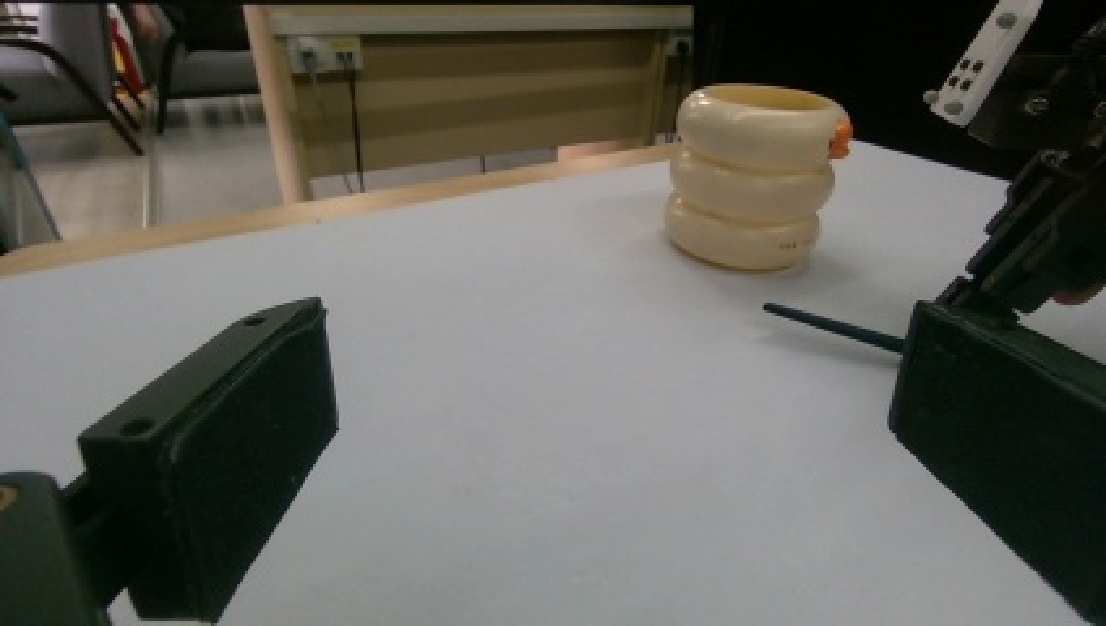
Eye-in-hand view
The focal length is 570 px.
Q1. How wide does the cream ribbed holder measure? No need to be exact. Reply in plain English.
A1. The span of the cream ribbed holder from edge to edge is 99 millimetres.

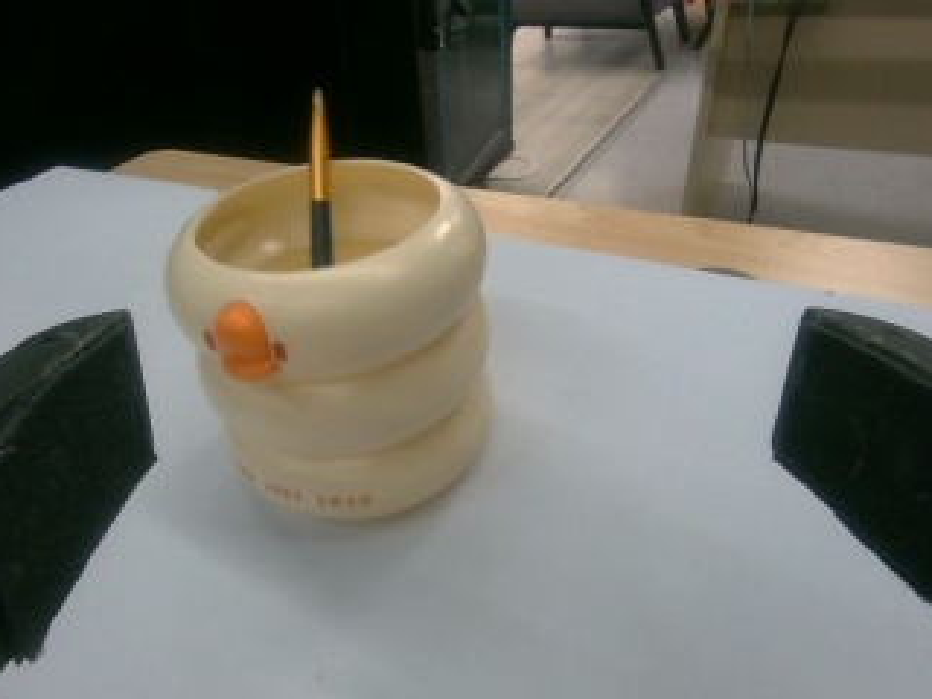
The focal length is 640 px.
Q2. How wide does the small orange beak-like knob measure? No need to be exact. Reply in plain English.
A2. The span of the small orange beak-like knob from edge to edge is 21 millimetres.

